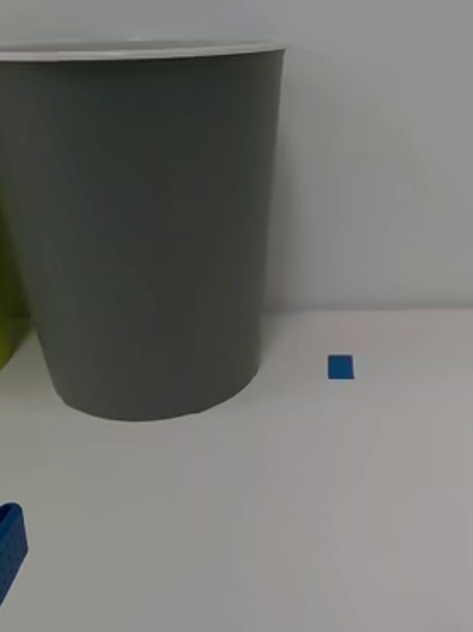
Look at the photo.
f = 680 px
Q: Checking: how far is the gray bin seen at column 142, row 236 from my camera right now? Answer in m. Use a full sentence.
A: The range from the camera to the gray bin seen at column 142, row 236 is 0.389 meters.
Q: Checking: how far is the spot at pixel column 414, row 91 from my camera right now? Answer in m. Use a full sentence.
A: The range from the camera to the spot at pixel column 414, row 91 is 0.515 meters.
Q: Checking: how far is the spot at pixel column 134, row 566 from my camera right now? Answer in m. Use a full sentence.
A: The range from the camera to the spot at pixel column 134, row 566 is 0.331 meters.
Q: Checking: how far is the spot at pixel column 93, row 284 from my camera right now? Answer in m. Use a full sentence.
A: The range from the camera to the spot at pixel column 93, row 284 is 0.406 meters.
